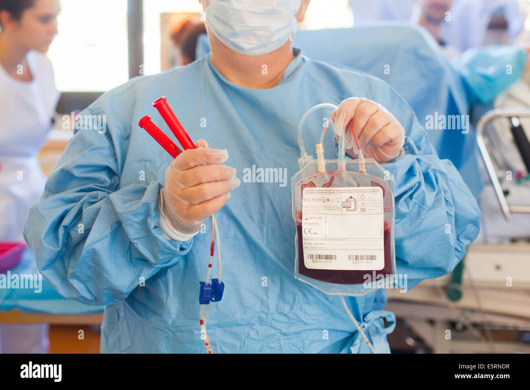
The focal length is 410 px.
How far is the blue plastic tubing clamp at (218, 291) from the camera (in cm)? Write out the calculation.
Edge pixels: (217, 278), (216, 302)
True size ~ 3.7 cm
Size in the image = sqrt((217 - 216)**2 + (302 - 278)**2) = 24 px
Depth = focal length * true size / size in the image = 410 * 3.7 / 24 = 63.2 cm
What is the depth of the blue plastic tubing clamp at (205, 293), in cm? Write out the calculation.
Edge pixels: (204, 281), (203, 304)
True size ~ 3.6 cm
Size in the image = sqrt((204 - 203)**2 + (304 - 281)**2) = 23 px
Depth = focal length * true size / size in the image = 410 * 3.6 / 23 = 64.2 cm
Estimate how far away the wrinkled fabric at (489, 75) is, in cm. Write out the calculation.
Edge pixels: (452, 63), (525, 63)
True size ~ 24.7 cm
Size in the image = 525 - 452 = 73 px
Depth = focal length * true size / size in the image = 410 * 24.7 / 73 = 138.7 cm
